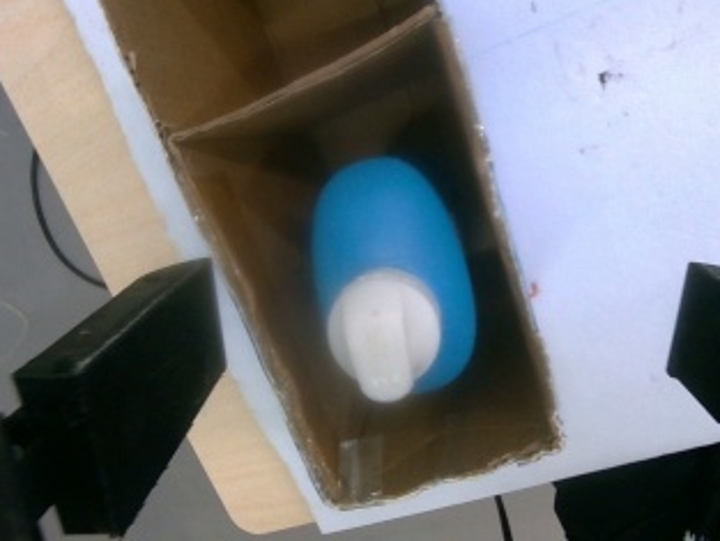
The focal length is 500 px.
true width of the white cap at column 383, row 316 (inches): 1.3
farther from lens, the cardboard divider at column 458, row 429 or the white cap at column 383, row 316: cardboard divider
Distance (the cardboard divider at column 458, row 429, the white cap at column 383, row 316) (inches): 4.1
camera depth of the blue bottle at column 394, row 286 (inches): 5.5
